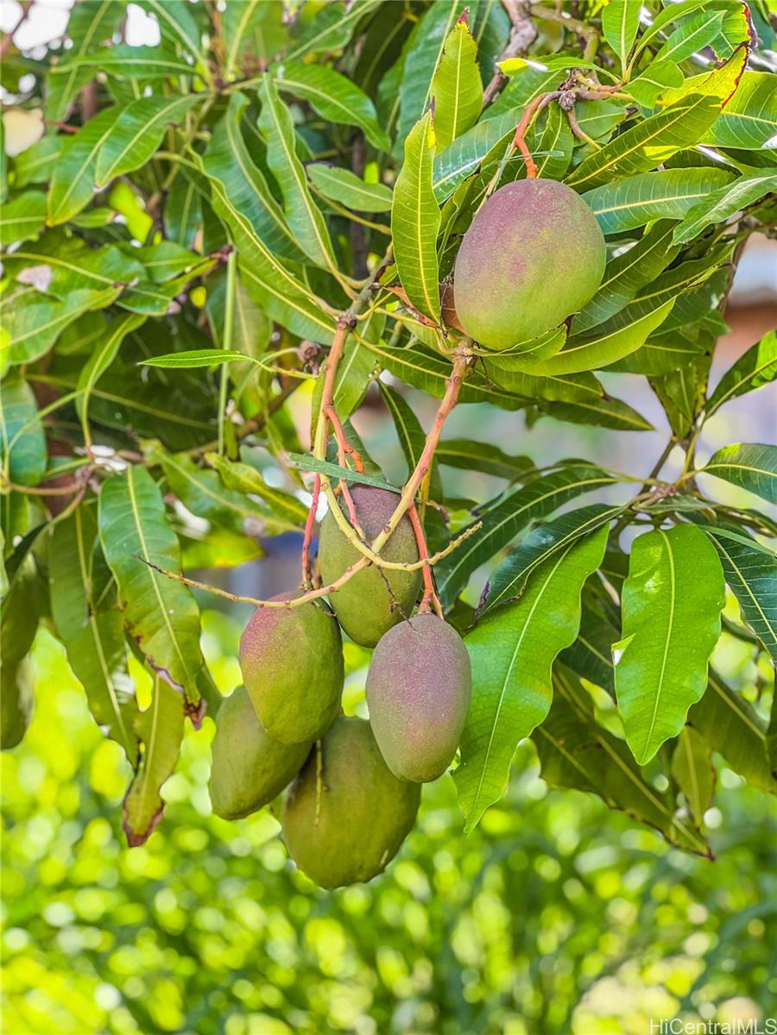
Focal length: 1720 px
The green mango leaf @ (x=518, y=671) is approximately 0.06 metres in width.
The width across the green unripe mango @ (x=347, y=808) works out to 0.08 metres.
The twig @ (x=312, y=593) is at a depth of 0.98 metres.
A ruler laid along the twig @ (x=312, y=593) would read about 0.19 metres.
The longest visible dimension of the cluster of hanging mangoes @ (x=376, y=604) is 0.43 metres.
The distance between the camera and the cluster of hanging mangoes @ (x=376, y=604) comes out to 1.01 metres.
